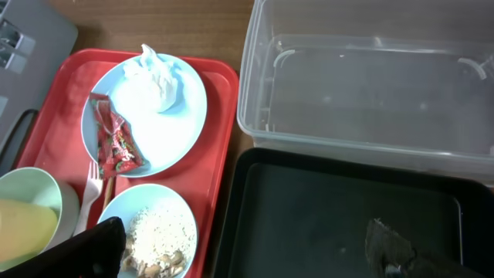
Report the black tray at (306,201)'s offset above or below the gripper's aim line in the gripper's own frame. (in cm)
Shift 12.5 centimetres down.
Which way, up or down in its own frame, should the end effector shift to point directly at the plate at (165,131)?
Go down.
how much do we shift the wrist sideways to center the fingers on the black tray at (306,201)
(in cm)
About 7.4 centimetres to the right.
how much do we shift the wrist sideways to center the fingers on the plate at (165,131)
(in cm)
About 11.2 centimetres to the left.
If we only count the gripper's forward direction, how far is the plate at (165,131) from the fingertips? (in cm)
Around 25.1 centimetres forward.
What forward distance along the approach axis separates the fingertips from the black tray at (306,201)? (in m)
About 0.174 metres, forward only.
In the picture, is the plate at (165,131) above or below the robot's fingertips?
In the picture, the plate at (165,131) is above the robot's fingertips.
